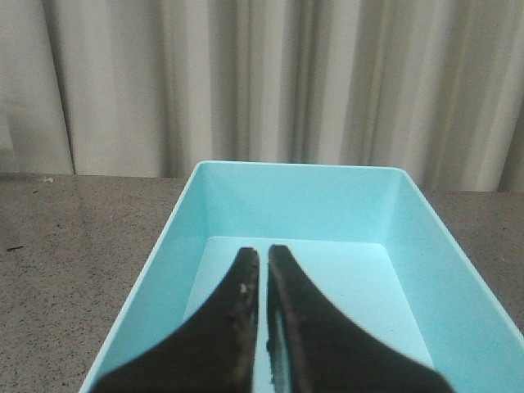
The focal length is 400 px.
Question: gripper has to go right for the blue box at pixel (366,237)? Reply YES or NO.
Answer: YES

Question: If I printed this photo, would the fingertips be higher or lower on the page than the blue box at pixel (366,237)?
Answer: lower

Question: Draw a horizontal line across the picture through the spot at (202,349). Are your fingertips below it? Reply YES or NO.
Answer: NO

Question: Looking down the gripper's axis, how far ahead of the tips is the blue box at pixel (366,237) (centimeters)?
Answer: 34.0

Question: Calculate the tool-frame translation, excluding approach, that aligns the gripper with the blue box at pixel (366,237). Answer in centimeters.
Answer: right by 13.2 / down by 16.7

